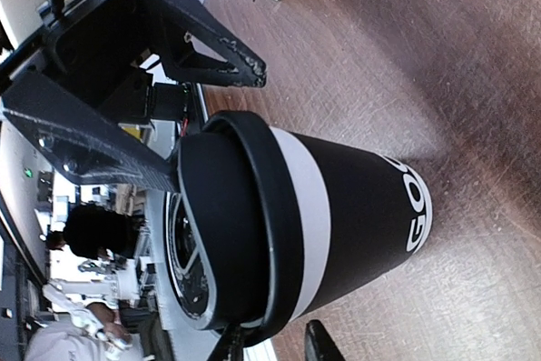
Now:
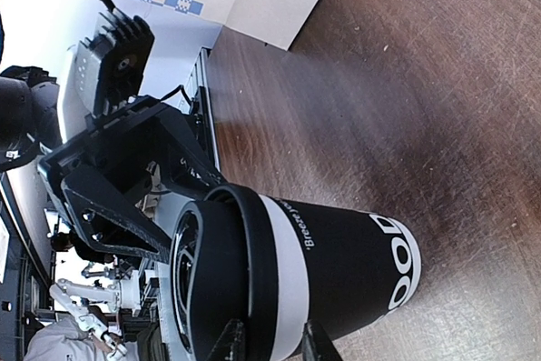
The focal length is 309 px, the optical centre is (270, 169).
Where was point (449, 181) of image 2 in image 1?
[469, 92]
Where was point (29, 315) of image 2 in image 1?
[29, 320]
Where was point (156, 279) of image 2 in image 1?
[152, 265]
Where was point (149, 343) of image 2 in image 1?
[150, 333]
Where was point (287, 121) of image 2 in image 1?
[282, 68]
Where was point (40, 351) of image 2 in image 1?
[42, 350]
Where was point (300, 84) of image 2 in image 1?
[294, 28]
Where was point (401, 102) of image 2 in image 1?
[407, 23]
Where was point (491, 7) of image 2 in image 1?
out of view
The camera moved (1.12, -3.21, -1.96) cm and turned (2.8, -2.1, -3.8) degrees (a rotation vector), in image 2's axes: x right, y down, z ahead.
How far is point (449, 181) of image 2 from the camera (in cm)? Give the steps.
In image 1: (469, 92)
Lens distortion: too large to triangulate
Estimated depth ≈ 14.9 cm
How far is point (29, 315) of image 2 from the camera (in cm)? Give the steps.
In image 1: (29, 320)
Lens distortion: too large to triangulate
Estimated depth ≈ 323.1 cm
